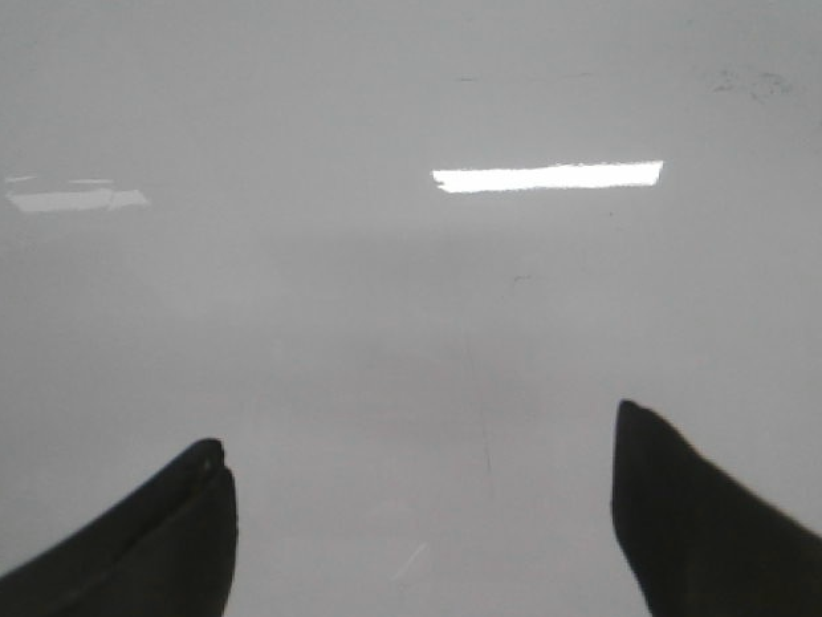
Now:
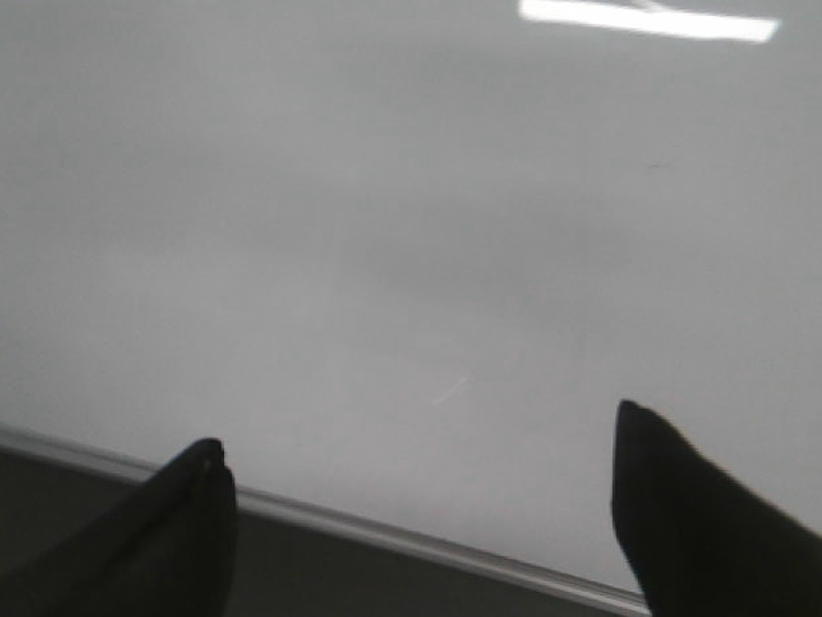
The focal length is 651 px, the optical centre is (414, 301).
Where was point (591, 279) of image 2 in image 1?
[470, 391]
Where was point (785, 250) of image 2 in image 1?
[623, 331]
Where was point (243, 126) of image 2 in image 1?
[128, 318]
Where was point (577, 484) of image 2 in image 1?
[514, 608]
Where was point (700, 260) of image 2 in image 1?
[557, 355]
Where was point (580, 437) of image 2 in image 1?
[502, 554]
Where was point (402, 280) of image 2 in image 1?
[299, 431]
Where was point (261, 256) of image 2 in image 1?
[160, 438]
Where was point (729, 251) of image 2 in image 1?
[579, 341]
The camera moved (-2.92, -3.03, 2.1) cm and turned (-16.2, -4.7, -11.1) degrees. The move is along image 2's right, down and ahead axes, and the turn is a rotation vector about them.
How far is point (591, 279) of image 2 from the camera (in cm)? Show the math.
Same point in image 1: (470, 391)
Lens distortion: small
Without the rotation = (470, 391) rotated by (16.2, 4.7, 11.1) degrees = (524, 221)
Shift in x = 524 - 591 = -67 px
Pixels from centre = 524 - 414 = 110 px
Depth = (focal length * move right - pixels from centre * move ahead) / shift = (651 * (-2.92) - 110 * 2.1) / (-67) = (-1900.92 - 231) / (-67) = -2131.92 / (-67) = 31.8 cm
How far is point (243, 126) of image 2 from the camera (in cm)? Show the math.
Same point in image 1: (128, 318)
Lens distortion: small
Without the rotation = (128, 318) rotated by (16.2, 4.7, 11.1) degrees = (199, 82)
Shift in x = 199 - 243 = -44 px
Pixels from centre = 199 - 414 = -215 px
Depth = (focal length * move right - pixels from centre * move ahead) / shift = (651 * (-2.92) - (-215) * 2.1) / (-44) = (-1900.92 - (-451.5)) / (-44) = -1449.42 / (-44) = 32.9 cm
